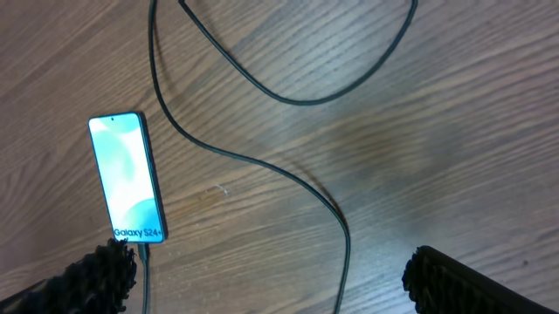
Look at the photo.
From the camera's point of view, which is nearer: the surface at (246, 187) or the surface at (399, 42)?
The surface at (399, 42).
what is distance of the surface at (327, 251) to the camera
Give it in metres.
0.299m.
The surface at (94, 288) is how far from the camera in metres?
0.074m.
